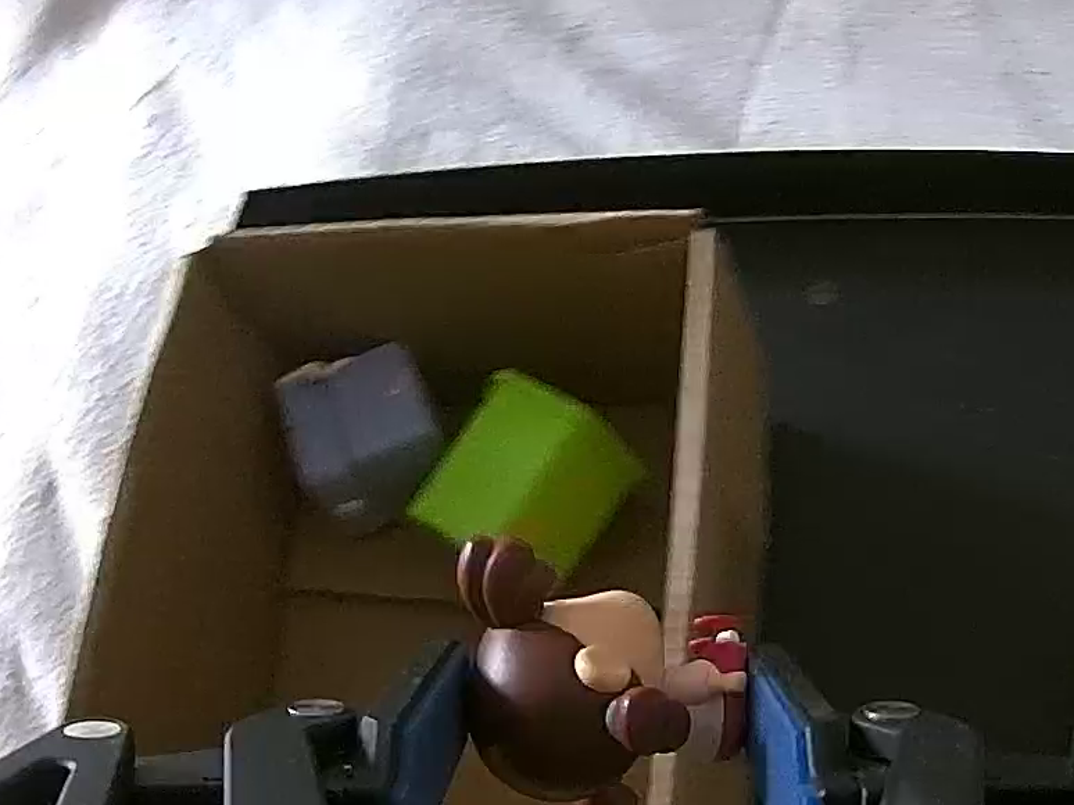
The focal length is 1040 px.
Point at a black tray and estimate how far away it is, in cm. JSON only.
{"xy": [1060, 335], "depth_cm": 31.7}
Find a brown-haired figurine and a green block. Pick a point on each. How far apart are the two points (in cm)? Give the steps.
Brown-haired figurine: pixel (580, 696), depth ~ 11.8 cm
Green block: pixel (523, 472), depth ~ 26.9 cm
Offset in the image plane ~ 2.6 cm
Depth offset = 26.9 - 11.8 = 15.1 cm
Total distance = sqrt(offset in the image plane**2 + depth offset**2) = sqrt(2.6**2 + 15.1**2) = 15.3 cm
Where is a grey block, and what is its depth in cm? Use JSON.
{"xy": [355, 422], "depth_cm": 29.4}
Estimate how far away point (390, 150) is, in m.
0.42
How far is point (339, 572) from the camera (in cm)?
31.6
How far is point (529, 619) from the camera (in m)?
0.13
